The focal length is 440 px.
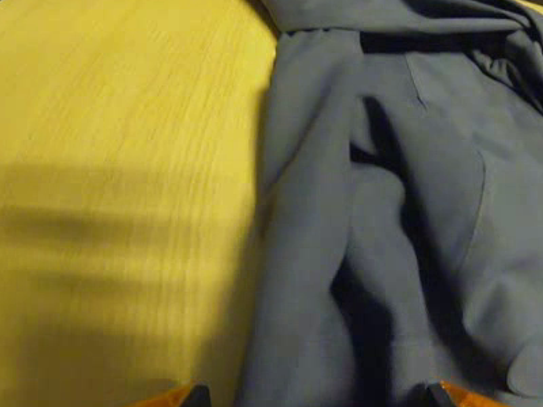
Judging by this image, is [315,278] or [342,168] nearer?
[315,278]

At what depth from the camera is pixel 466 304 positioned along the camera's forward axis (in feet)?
0.56

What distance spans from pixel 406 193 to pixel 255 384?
128mm

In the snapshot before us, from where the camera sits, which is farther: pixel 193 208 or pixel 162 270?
pixel 193 208

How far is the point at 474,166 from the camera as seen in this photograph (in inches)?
8.00

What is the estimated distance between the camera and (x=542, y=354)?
0.15 metres

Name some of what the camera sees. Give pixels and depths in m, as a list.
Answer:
- grey short-sleeved shirt (483,247): 0.180 m

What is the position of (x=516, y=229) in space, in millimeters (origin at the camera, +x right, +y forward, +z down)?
(119, 187, 15)

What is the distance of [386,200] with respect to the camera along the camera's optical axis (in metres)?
0.21

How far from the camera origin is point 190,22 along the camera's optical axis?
0.37 m

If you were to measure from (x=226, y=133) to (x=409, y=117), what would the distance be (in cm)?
11.4

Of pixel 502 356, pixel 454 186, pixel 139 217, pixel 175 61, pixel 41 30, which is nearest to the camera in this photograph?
pixel 502 356

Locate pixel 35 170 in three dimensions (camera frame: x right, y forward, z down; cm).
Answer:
(-14.7, 24.2, -2.3)

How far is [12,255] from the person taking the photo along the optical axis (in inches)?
7.88

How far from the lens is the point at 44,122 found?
0.888 ft

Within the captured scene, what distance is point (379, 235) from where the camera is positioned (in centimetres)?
19.8

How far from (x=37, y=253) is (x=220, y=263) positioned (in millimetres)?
98

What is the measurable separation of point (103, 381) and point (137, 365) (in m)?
0.02
